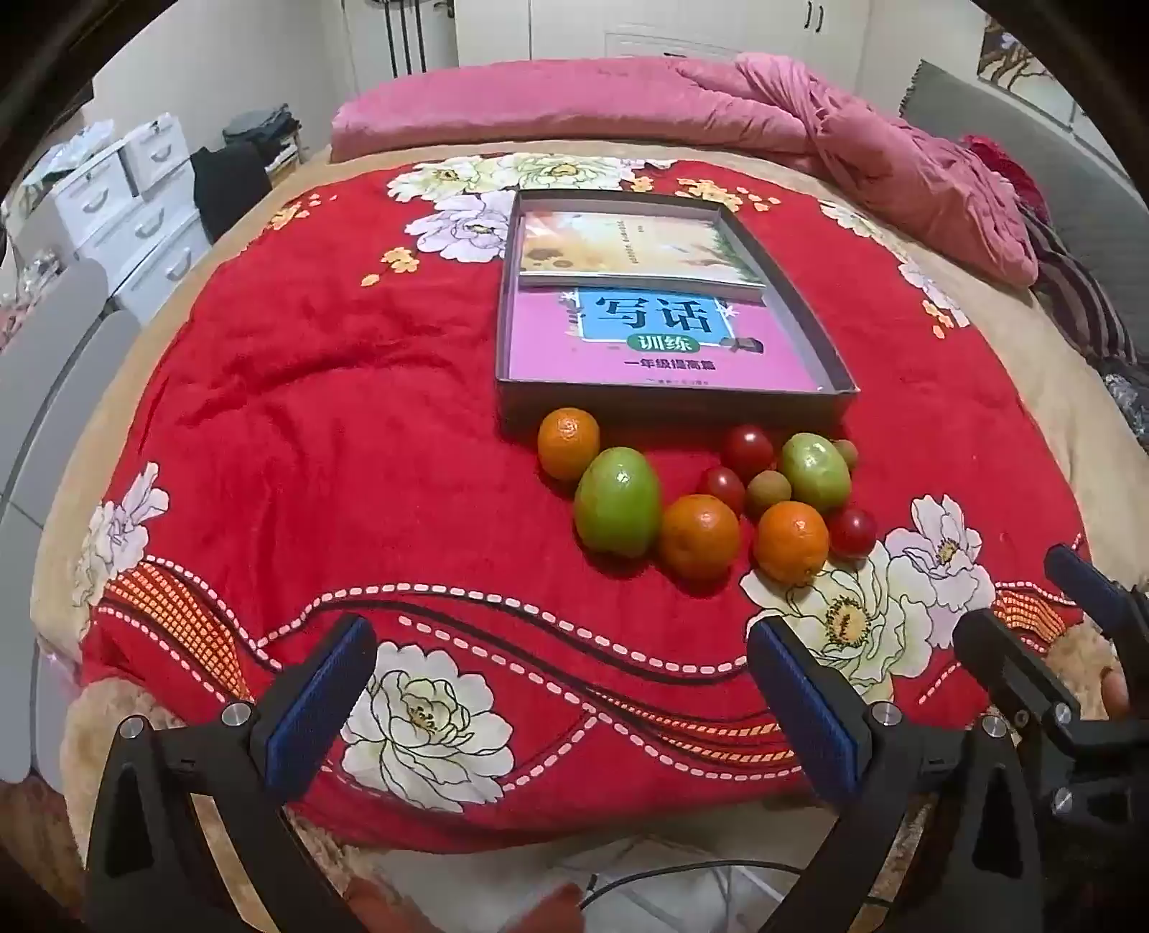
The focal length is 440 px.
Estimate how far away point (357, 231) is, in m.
0.373
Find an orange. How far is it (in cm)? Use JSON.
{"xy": [791, 542], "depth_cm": 19.9}
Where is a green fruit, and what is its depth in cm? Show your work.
Location: (616, 497)
Endpoints: (610, 553), (627, 447)
Span in the image = sqrt((627 - 610)^2 + (553 - 447)^2) = 107 px
Real span ≈ 5.1 cm
Depth = focal length * real span / span in the image = 440 * 5.1 / 107 = 21.0 cm
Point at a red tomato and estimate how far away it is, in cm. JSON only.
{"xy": [747, 451], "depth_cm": 23.4}
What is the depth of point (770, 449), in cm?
23.4
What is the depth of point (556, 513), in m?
0.227
